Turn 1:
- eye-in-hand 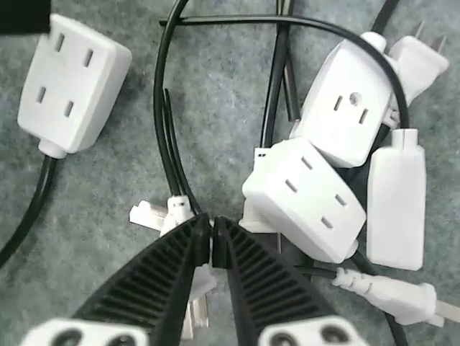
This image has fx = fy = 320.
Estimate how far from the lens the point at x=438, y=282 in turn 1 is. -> 6.4 inches
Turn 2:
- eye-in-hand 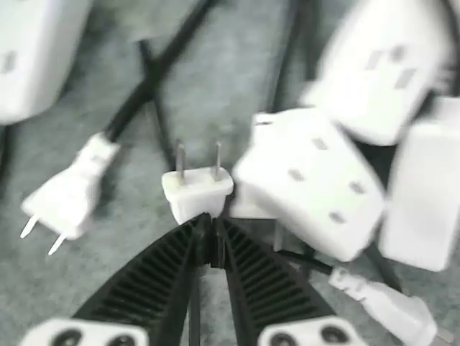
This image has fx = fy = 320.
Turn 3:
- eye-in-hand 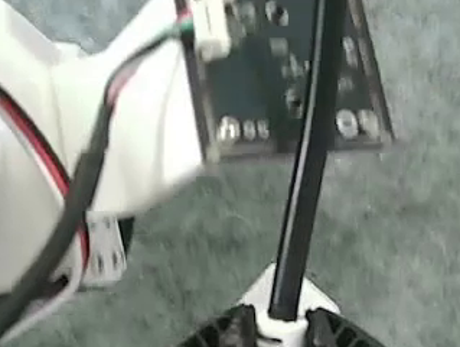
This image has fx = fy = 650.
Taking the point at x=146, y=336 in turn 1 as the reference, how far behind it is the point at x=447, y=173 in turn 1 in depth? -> 3.4 inches
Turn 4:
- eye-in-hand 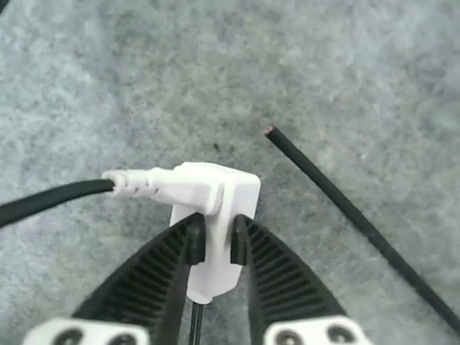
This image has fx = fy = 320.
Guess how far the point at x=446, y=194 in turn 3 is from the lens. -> 9.6 inches
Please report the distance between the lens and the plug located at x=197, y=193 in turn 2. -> 4.6 inches
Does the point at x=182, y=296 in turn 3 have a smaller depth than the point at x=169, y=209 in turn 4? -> No
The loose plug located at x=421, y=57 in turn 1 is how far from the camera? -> 5.5 inches
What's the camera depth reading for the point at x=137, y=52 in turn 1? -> 5.9 inches
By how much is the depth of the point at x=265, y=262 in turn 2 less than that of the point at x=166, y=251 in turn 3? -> 5.8 inches
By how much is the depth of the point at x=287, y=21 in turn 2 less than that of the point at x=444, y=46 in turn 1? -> 1.6 inches
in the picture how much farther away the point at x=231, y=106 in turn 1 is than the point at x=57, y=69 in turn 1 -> 1.0 inches
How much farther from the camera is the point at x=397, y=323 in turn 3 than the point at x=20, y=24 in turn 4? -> 3.6 inches
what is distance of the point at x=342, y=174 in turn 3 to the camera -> 9.9 inches
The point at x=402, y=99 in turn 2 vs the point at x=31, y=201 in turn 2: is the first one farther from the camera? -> No
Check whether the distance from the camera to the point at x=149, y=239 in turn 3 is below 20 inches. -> Yes
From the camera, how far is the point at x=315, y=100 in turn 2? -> 4.1 inches
